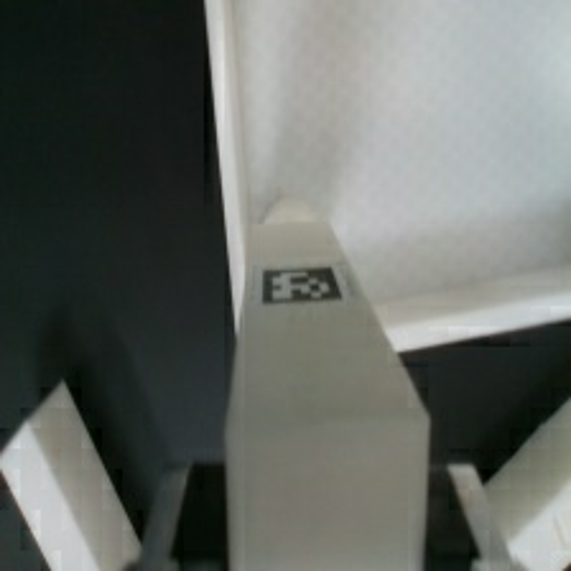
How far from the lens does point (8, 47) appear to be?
0.196 m

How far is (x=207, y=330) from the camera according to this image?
210 mm

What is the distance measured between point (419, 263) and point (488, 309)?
0.121 ft

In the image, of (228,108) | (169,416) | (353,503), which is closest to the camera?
(353,503)

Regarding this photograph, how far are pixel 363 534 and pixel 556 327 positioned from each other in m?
0.185

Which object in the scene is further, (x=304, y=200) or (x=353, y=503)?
(x=304, y=200)

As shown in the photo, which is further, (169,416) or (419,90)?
(169,416)

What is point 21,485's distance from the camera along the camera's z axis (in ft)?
0.625

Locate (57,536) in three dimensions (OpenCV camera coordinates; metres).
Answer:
(-0.112, 0.069, 0.194)

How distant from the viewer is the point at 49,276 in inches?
8.25

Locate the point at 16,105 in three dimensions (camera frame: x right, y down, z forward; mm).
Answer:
(-135, -49, 199)

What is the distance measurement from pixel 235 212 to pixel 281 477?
13.6 centimetres

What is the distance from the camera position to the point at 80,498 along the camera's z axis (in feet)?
0.657

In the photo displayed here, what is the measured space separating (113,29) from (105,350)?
3.61 inches

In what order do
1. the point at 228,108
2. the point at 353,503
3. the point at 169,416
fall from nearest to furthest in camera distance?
1. the point at 353,503
2. the point at 228,108
3. the point at 169,416

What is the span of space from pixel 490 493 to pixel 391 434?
0.178 m

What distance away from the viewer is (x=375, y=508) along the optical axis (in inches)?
2.53

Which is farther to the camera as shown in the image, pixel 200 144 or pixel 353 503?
pixel 200 144

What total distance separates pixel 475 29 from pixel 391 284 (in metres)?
0.076

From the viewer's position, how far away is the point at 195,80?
195 millimetres

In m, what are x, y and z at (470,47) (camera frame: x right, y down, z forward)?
(0.084, -0.061, 0.187)

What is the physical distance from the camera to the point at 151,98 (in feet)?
0.645

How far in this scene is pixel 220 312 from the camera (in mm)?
209
